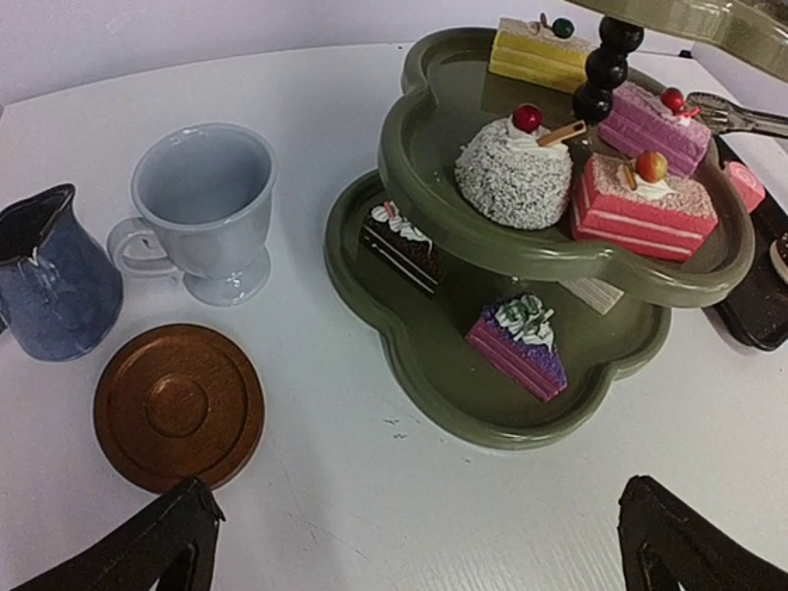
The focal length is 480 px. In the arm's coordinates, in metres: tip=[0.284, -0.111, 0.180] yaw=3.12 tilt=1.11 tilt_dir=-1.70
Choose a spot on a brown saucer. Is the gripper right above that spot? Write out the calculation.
Brown saucer: pixel (177, 395)
Where the gripper would land: (356, 549)
Error right in the picture ≈ -0.116 m
Error up in the picture ≈ 0.079 m
Picture right, in the arm's axes = (cos(yaw), sin(yaw)) = (cos(3.12), sin(3.12)) = (-1.000, 0.022)
Picture up, in the arm's axes = (-sin(yaw), cos(yaw)) = (-0.022, -1.000)
Move = error right × picture right + error up × picture up = -0.116 × (-1.000, 0.022) + 0.079 × (-0.022, -1.000) = (0.114, -0.082) m
Target = tip + move = (0.284, -0.111) + (0.114, -0.082) = (0.398, -0.193) m
Length of the move = √(0.114² + (-0.082)²) = 0.140 m
Lined up (within 0.02 m)? 0.140 ≥ 0.02, so no
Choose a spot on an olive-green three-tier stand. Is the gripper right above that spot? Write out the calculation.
Olive-green three-tier stand: pixel (452, 94)
Where the gripper would land: (356, 549)
Error right in the picture ≈ 0.028 m
Error up in the picture ≈ 0.233 m
Picture right, in the arm's axes = (cos(yaw), sin(yaw)) = (cos(3.12), sin(3.12)) = (-1.000, 0.022)
Picture up, in the arm's axes = (-sin(yaw), cos(yaw)) = (-0.022, -1.000)
Move = error right × picture right + error up × picture up = 0.028 × (-1.000, 0.022) + 0.233 × (-0.022, -1.000) = (-0.033, -0.232) m
Target = tip + move = (0.284, -0.111) + (-0.033, -0.232) = (0.251, -0.343) m
Length of the move = √((-0.033)² + (-0.232)²) = 0.234 m
Lined up (within 0.02 m)? 0.234 ≥ 0.02, so no
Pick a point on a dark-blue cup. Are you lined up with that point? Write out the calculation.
Dark-blue cup: pixel (56, 286)
Where the gripper would land: (356, 549)
Error right in the picture ≈ -0.198 m
Error up in the picture ≈ 0.114 m
Picture right, in the arm's axes = (cos(yaw), sin(yaw)) = (cos(3.12), sin(3.12)) = (-1.000, 0.022)
Picture up, in the arm's axes = (-sin(yaw), cos(yaw)) = (-0.022, -1.000)
Move = error right × picture right + error up × picture up = -0.198 × (-1.000, 0.022) + 0.114 × (-0.022, -1.000) = (0.195, -0.118) m
Target = tip + move = (0.284, -0.111) + (0.195, -0.118) = (0.479, -0.229) m
Length of the move = √(0.195² + (-0.118)²) = 0.228 m
Lined up (within 0.02 m)? 0.228 ≥ 0.02, so no
